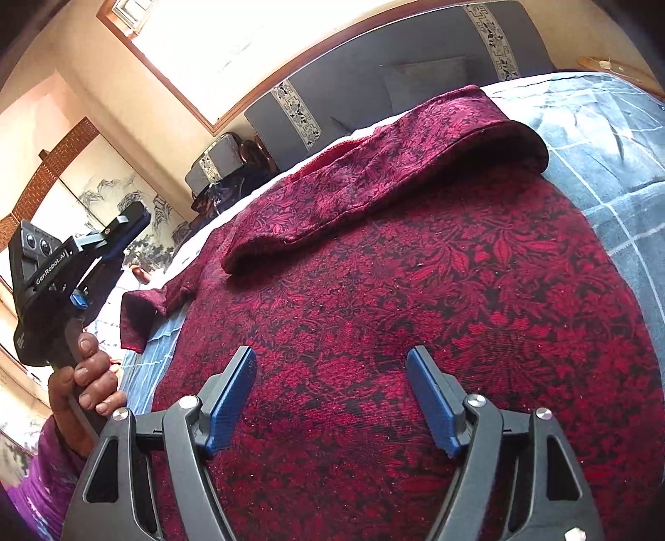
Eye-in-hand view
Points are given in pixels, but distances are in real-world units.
The straight-line distance between the spot at x=149, y=331 and the spot at x=277, y=368 is 45.9 cm.
The distance from the camera to the spot at x=149, y=331 minus the distance to the spot at x=269, y=234 comes out to 19.3 cm.
The depth of the spot at x=271, y=132 is 117.6 cm.
The z-distance from the camera to the spot at x=277, y=368 is 15.1 cm.
Between the spot at x=301, y=125 and the spot at x=199, y=174, the more distant from the lens is the spot at x=199, y=174.
In camera coordinates, the spot at x=426, y=271 has a depth of 14.2 cm.
distance from the spot at x=426, y=271 to the spot at x=301, y=125 is roughly 126.3 cm
The Euclidean distance from the spot at x=271, y=132 to the spot at x=199, y=174 measures 65.6 cm.
